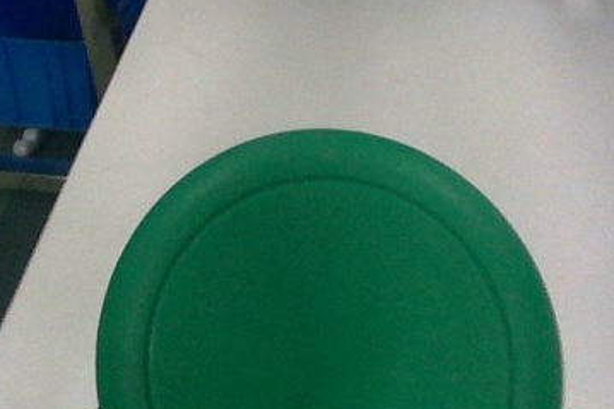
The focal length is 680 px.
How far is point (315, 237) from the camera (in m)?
0.066
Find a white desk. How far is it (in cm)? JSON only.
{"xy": [490, 35], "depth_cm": 50.5}
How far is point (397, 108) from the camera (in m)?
0.455
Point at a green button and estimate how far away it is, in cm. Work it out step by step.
Position in the image: (330, 332)
Edges: (98, 329), (556, 329)
Span in pixels = 556 - 98 = 458 px
Real span ≈ 4.4 cm
Distance from the camera = focal length * real span / span in pixels = 680 * 4.4 / 458 = 6.5 cm
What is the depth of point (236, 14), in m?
0.542
